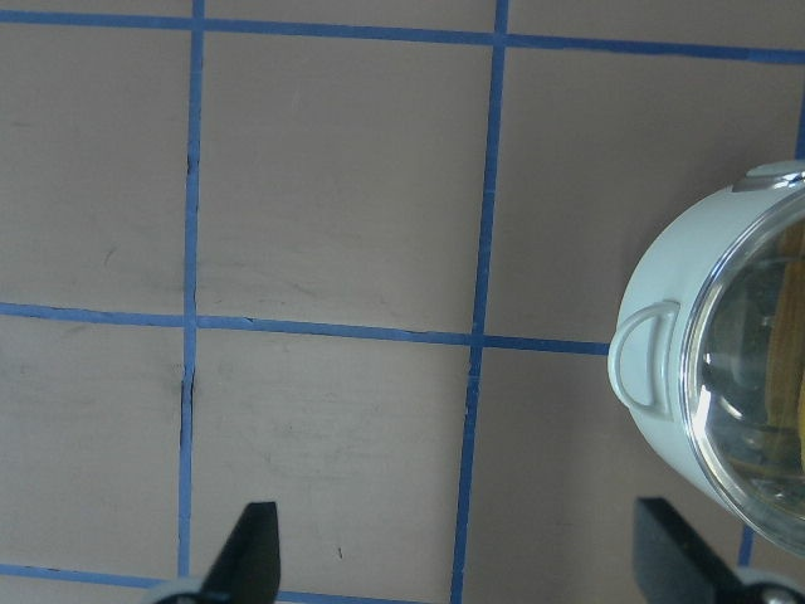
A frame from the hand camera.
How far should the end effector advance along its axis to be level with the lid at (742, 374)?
approximately 11.0 in
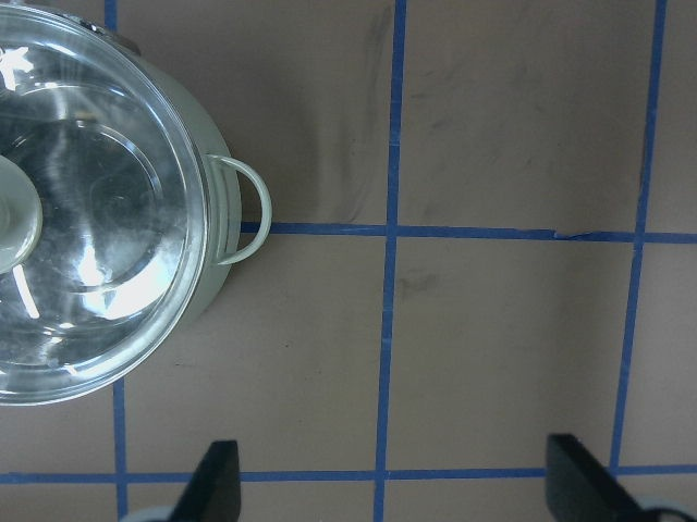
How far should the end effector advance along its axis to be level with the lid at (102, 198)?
approximately 7.9 in
